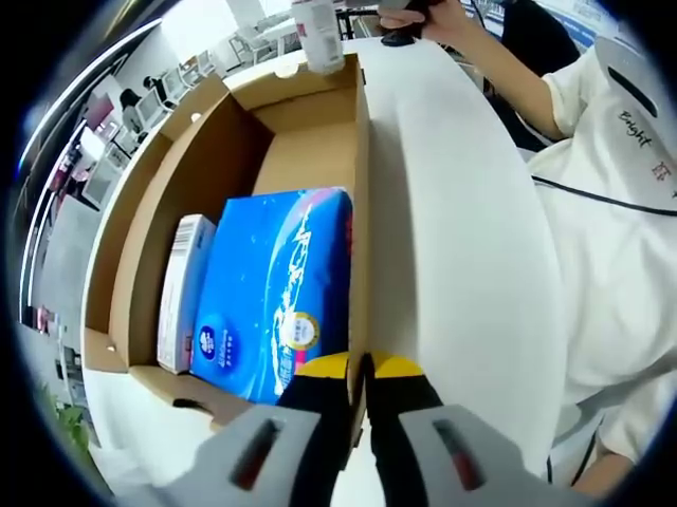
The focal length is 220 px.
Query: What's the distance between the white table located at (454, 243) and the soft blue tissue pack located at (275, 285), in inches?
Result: The distance is about 5.4 inches.
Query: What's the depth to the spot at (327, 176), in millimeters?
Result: I'd estimate 206 millimeters.
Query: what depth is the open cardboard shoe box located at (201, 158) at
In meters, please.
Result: 0.158 meters or so.
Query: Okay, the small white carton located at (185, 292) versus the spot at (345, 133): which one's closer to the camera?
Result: That's the small white carton located at (185, 292).
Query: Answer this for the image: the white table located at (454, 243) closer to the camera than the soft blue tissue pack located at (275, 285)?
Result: No
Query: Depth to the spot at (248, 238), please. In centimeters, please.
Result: Its depth is about 12.8 centimeters.
